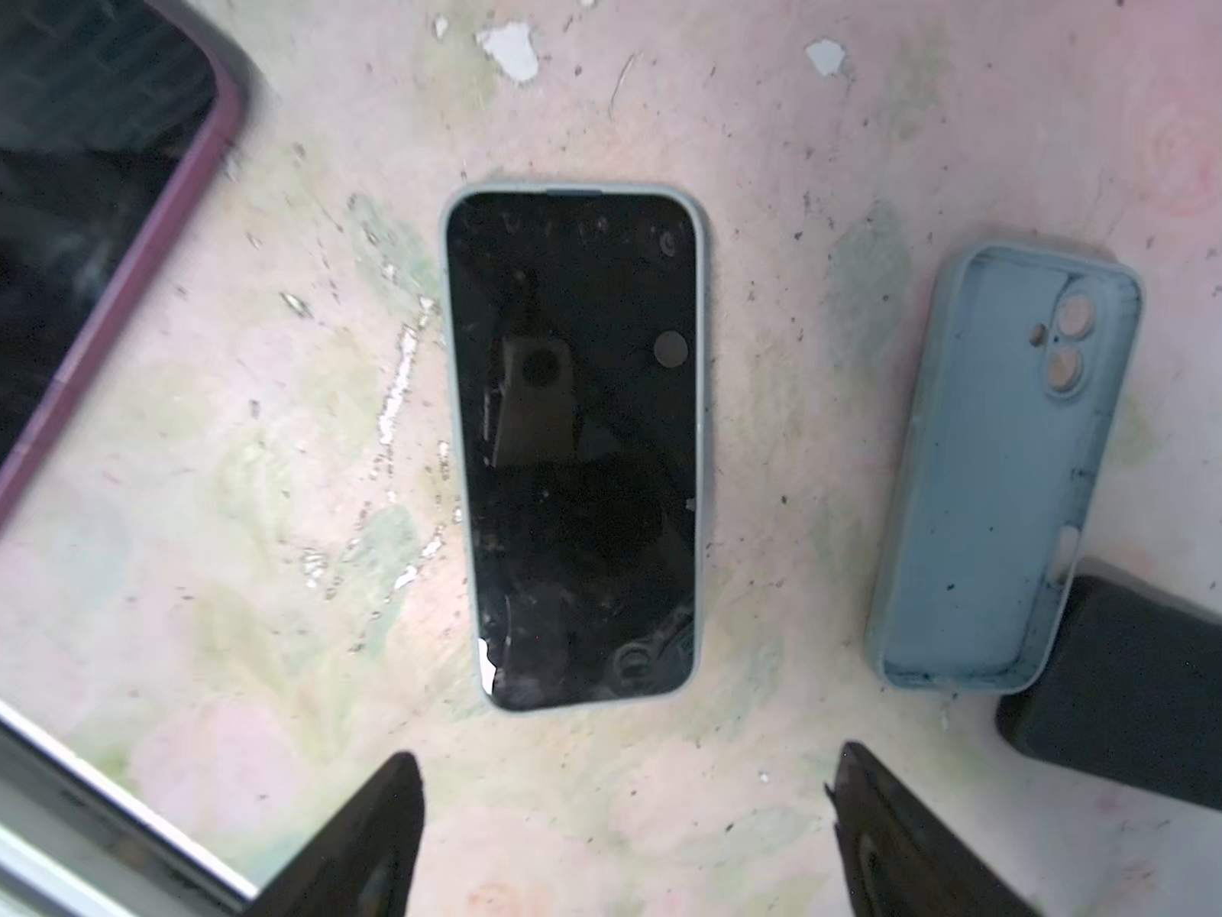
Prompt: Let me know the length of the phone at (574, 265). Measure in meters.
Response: 0.152 metres

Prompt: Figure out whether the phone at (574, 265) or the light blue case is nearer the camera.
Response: The phone

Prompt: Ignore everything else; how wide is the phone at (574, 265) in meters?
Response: 0.076 metres

